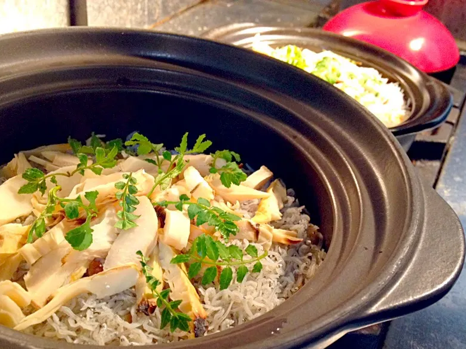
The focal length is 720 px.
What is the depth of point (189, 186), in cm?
49.3
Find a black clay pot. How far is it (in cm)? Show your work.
Location: (369, 55)
Opposite edges: (211, 30), (450, 109)
Apparent size = √((450 - 211)² + (109 - 30)²) = 252 px
True size ≈ 26.0 cm
Depth = focal length · true size / apparent size = 720 · 26.0 / 252 = 74.3 cm
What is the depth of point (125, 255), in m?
0.445
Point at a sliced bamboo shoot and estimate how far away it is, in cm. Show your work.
Location: (83, 286)
Opposite edges: (14, 328), (137, 269)
Apparent size = √((137 - 14)² + (328 - 269)²) = 136 px
True size ≈ 8.1 cm
Depth = focal length · true size / apparent size = 720 · 8.1 / 136 = 42.9 cm
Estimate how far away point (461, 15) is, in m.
0.989
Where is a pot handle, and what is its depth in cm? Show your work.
Location: (428, 263)
Opposite edges: (400, 315), (453, 210)
Apparent size = √((453 - 400)² + (315 - 210)²) = 118 px
True size ≈ 6.5 cm
Depth = focal length · true size / apparent size = 720 · 6.5 / 118 = 39.7 cm
